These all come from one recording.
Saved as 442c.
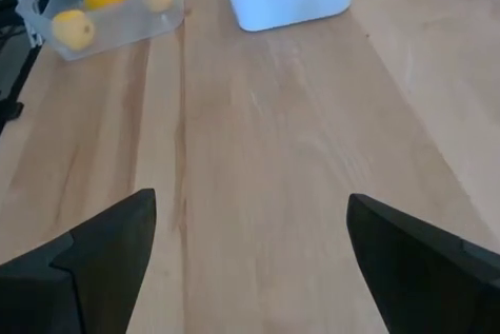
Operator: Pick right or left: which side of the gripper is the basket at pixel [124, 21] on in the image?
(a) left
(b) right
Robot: a
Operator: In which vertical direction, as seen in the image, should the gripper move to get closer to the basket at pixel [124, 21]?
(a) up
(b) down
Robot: a
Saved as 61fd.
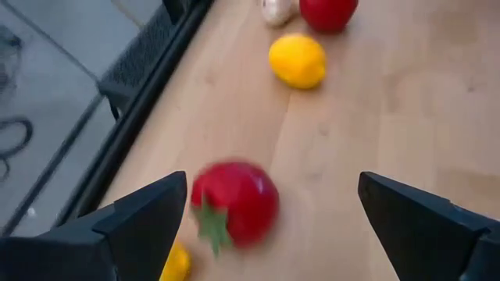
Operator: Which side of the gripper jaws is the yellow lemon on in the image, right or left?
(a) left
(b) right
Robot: b
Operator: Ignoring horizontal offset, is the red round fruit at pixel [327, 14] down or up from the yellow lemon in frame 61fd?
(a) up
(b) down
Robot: a
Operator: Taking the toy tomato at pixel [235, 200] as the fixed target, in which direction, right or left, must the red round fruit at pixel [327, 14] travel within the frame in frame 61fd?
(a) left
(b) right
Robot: a
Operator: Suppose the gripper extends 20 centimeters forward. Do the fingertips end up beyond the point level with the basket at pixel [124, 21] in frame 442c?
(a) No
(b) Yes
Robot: a
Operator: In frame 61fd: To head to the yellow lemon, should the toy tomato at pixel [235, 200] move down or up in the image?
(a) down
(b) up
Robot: b
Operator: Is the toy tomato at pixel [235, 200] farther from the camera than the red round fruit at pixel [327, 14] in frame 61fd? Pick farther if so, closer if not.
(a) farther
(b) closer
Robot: b
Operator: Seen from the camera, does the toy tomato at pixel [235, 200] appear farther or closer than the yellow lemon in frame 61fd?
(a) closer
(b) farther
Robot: a
